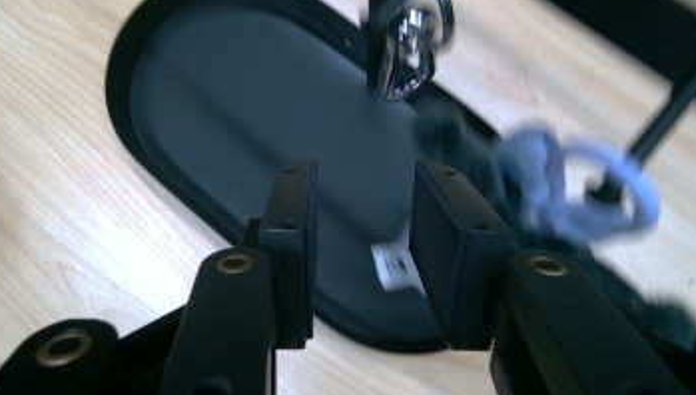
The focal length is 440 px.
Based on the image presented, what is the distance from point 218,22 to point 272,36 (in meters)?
0.041

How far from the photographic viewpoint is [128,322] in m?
0.280

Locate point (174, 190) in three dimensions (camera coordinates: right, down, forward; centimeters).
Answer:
(-11.7, -0.5, 28.7)

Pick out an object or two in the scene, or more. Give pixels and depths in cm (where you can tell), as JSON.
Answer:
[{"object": "small white tag", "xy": [393, 268], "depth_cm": 27.8}, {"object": "metal key ring", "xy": [409, 36]}]

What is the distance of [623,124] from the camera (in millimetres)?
289

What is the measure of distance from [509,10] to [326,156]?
164 millimetres

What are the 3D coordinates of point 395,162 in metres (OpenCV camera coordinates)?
(0.031, -0.023, 0.286)

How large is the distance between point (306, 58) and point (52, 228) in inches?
8.27

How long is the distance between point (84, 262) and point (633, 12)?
318 mm

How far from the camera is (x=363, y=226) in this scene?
28.1 centimetres

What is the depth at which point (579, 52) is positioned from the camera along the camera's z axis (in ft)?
0.970

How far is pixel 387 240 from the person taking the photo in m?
0.280

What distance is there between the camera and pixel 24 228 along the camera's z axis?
290mm

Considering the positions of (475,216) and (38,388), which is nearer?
(38,388)

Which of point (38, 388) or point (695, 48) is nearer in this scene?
point (38, 388)

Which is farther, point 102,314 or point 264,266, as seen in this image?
point 102,314

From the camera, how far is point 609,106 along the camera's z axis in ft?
0.953

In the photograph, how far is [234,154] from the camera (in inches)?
11.39
